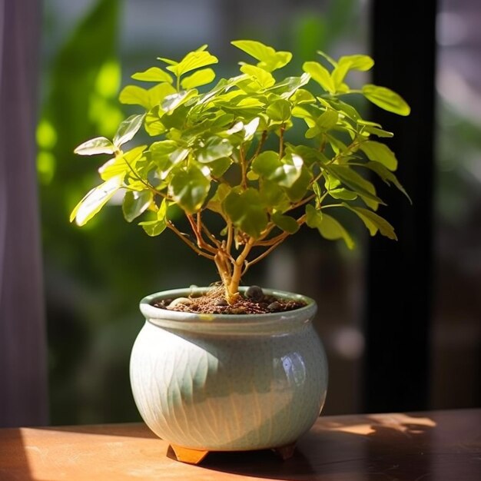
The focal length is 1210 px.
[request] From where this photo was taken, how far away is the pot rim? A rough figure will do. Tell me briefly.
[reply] Somewhere near 958 millimetres.
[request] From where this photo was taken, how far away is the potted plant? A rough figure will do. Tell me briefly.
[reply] Somewhere near 926 millimetres.
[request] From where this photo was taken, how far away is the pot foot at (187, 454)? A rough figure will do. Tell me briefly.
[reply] Somewhere near 1001 millimetres.
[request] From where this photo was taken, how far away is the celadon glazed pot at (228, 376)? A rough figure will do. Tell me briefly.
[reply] Somewhere near 954 millimetres.
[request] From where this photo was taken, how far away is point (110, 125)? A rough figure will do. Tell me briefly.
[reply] Somewhere near 1355 millimetres.
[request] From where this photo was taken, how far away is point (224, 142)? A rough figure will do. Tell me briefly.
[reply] Somewhere near 929 millimetres.
